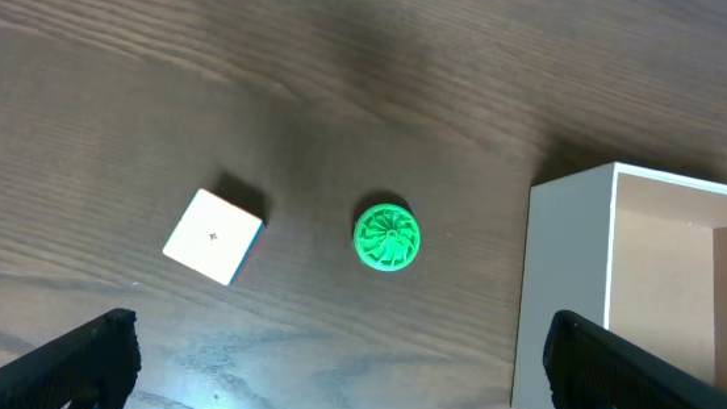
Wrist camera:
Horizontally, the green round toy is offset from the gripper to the right.
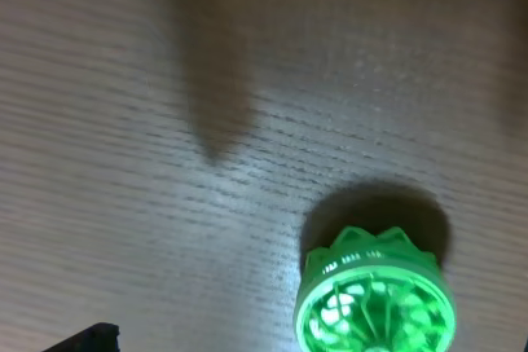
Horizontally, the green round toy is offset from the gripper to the right.
